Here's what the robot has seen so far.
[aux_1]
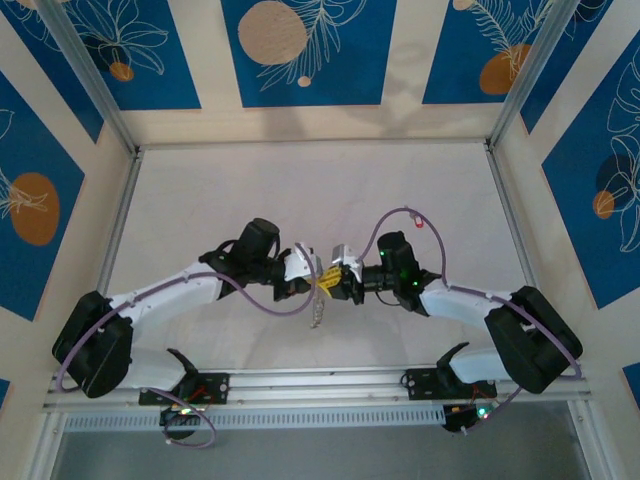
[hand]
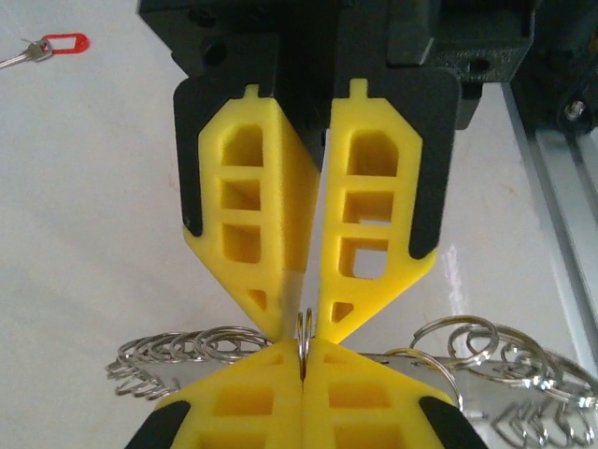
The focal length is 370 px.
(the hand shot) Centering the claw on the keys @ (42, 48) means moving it 24.9 cm left and 7.3 cm up.
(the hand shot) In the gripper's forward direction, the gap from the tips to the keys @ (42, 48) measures 31.5 cm.
